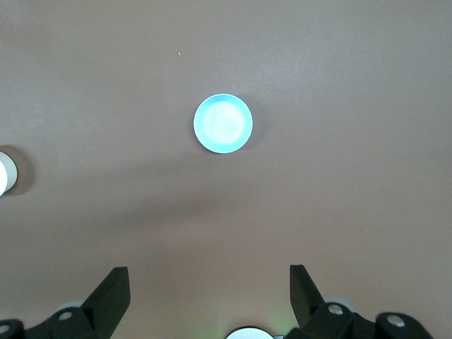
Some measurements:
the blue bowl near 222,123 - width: 12.3 cm
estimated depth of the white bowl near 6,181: 58.9 cm
